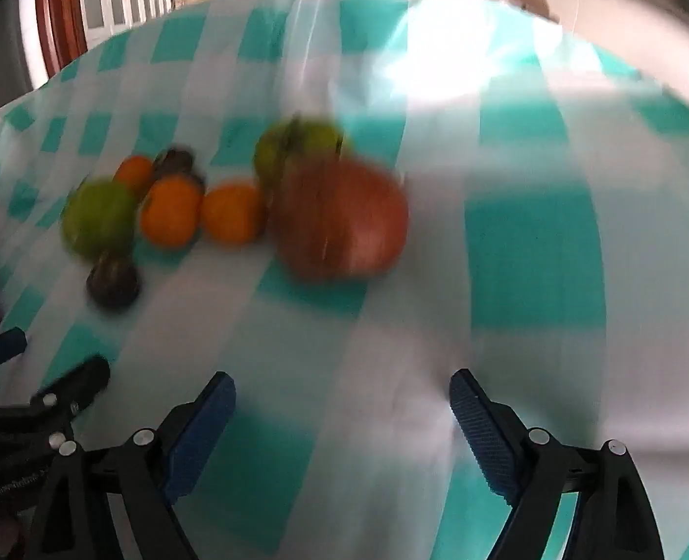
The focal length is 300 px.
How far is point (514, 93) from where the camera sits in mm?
160

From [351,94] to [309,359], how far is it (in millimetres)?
195

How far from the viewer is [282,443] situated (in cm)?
10.2

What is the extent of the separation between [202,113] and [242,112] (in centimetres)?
4.2

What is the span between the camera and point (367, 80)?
0.635 ft

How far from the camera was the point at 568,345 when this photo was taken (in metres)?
0.08

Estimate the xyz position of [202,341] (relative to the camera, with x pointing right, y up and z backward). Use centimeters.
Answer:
(-6.8, -2.9, -13.0)

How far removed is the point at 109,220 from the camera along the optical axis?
136 mm

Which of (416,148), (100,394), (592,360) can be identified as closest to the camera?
(592,360)

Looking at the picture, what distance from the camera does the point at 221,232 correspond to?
15.0 centimetres

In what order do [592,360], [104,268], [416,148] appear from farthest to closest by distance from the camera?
[416,148]
[104,268]
[592,360]

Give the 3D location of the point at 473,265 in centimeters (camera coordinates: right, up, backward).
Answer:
(5.2, 0.6, -11.4)

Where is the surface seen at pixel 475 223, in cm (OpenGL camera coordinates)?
(5.7, 2.5, -12.1)

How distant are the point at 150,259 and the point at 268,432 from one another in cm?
13.3

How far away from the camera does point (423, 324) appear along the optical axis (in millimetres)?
125

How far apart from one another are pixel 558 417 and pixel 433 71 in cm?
22.6

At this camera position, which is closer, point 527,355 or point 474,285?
point 527,355

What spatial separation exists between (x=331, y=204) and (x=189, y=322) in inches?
3.62

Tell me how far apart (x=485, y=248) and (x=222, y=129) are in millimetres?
239

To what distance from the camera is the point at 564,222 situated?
0.09 metres

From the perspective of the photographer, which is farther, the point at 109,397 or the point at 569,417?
the point at 109,397

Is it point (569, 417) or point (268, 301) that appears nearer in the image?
point (569, 417)

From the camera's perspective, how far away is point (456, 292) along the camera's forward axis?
117 millimetres
